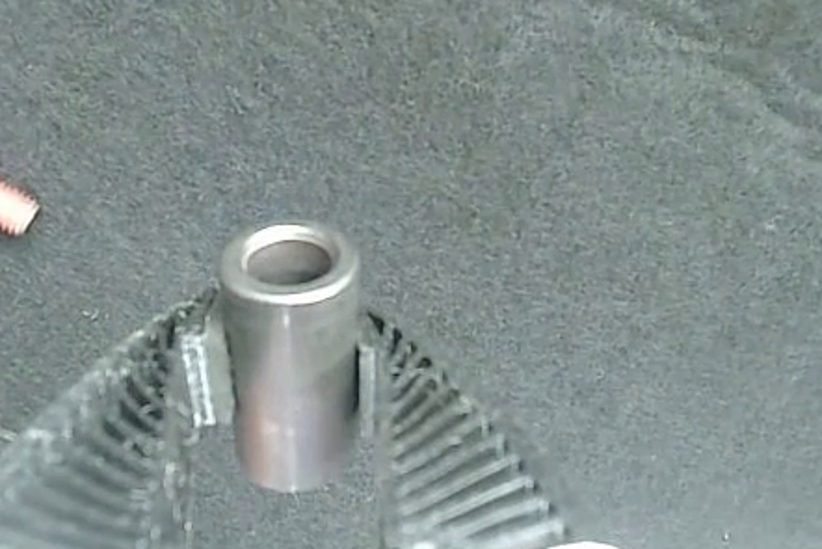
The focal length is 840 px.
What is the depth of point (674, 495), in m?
0.220
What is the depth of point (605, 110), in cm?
19.5
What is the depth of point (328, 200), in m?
0.196
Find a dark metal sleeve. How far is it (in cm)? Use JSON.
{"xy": [292, 356], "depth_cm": 11.6}
